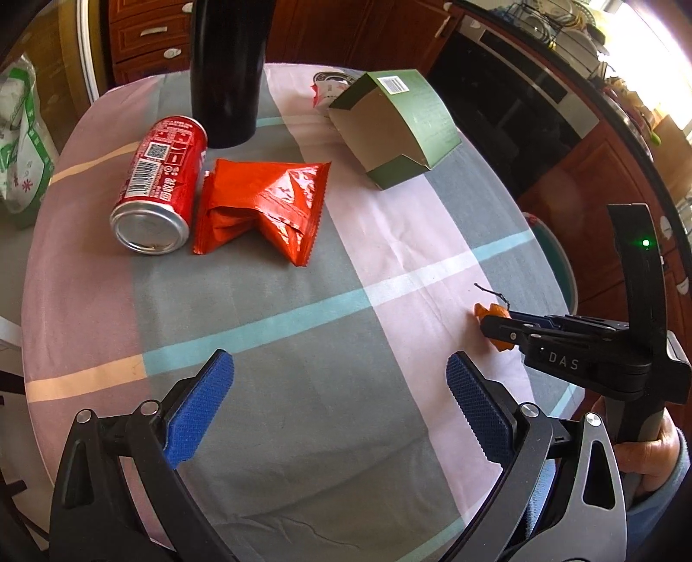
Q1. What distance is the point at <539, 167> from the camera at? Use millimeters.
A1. 547 mm.

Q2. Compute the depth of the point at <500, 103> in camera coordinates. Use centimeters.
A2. 57.9 cm or so.

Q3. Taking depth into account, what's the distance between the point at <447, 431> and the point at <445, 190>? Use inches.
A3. approx 9.6 in

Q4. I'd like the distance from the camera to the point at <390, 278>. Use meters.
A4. The camera is 0.202 m from the point at <390, 278>.

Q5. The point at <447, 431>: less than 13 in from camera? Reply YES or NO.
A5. YES

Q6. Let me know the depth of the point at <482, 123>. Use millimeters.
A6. Roughly 673 mm.

